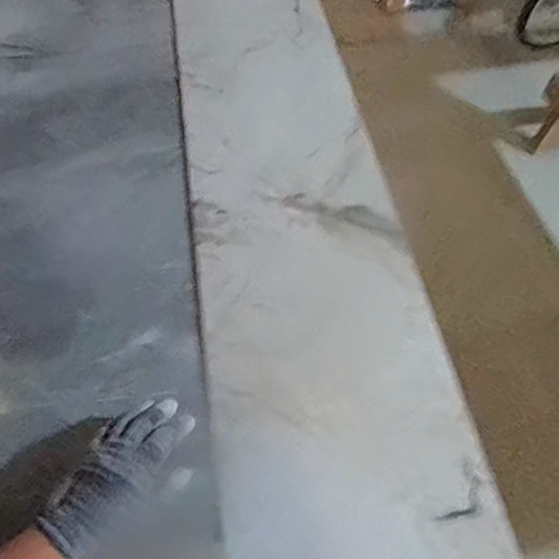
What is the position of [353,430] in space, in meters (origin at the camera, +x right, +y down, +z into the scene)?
(0.081, 0.170, 0.602)

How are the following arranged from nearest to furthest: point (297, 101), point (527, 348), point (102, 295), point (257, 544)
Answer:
point (257, 544) < point (102, 295) < point (297, 101) < point (527, 348)

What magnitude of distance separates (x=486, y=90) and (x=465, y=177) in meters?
0.347

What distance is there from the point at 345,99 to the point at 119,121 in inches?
14.82

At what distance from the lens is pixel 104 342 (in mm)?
653

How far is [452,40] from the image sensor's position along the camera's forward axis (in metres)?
2.272

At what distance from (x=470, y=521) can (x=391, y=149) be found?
83.84 inches

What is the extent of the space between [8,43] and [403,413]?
99.2 cm

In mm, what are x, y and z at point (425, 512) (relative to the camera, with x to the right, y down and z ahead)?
(148, 240, 558)

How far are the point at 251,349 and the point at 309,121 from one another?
398 millimetres

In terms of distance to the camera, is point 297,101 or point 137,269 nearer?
point 137,269

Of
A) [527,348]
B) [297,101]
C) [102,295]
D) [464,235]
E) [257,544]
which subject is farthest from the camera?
[464,235]

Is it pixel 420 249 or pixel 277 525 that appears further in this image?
pixel 420 249

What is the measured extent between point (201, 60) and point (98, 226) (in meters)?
0.387

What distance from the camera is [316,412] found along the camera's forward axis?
60.9 centimetres

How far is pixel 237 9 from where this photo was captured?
1012 millimetres

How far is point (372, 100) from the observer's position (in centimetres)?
248.1

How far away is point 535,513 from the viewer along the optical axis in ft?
4.464

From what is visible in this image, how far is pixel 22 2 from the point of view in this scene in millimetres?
1041

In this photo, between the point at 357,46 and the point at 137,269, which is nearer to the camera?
the point at 137,269

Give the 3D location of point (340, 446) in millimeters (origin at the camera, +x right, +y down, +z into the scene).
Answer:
(66, 185, 594)

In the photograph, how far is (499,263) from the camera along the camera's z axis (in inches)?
85.86

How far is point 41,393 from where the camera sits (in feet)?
1.996
